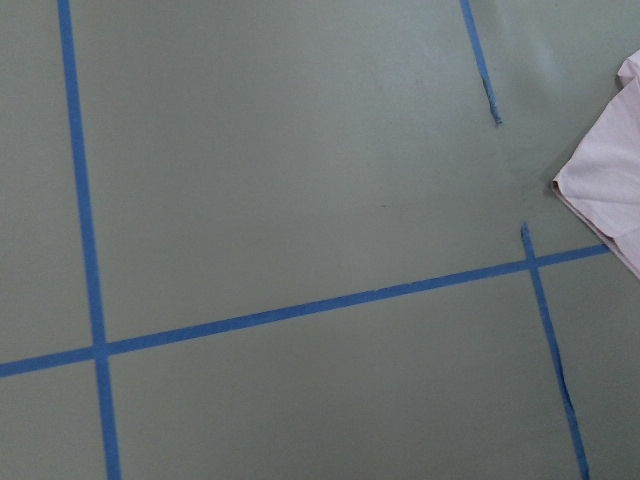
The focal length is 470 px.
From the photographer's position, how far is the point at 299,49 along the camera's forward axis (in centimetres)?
45.4

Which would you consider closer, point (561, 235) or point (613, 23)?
point (561, 235)

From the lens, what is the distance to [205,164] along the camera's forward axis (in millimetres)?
412

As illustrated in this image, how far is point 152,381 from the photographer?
370 millimetres

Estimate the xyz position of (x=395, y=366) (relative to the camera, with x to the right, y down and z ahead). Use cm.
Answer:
(6.7, 11.1, 41.6)

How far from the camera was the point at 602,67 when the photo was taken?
1.764 feet

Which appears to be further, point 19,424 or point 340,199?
point 340,199

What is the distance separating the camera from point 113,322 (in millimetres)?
372

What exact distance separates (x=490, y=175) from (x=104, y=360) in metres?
0.395

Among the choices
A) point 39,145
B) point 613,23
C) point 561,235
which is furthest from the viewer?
point 613,23

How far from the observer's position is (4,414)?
34.4 cm

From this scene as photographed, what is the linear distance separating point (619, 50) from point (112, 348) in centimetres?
63.2

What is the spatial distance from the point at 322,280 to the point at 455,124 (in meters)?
0.216

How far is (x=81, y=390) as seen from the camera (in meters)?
0.358

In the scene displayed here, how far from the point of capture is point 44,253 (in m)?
0.370

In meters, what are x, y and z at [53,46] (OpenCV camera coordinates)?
(-0.231, -0.170, 0.401)

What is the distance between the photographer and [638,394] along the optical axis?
0.466m

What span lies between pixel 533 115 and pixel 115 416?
49.6 centimetres

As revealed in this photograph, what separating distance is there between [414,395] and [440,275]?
11.3cm

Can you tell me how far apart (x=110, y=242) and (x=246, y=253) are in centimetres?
11.1

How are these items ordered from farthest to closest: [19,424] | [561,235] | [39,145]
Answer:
[561,235], [39,145], [19,424]

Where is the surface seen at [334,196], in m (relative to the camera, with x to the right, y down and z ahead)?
(0.013, -0.043, 0.434)

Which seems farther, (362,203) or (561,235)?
(561,235)
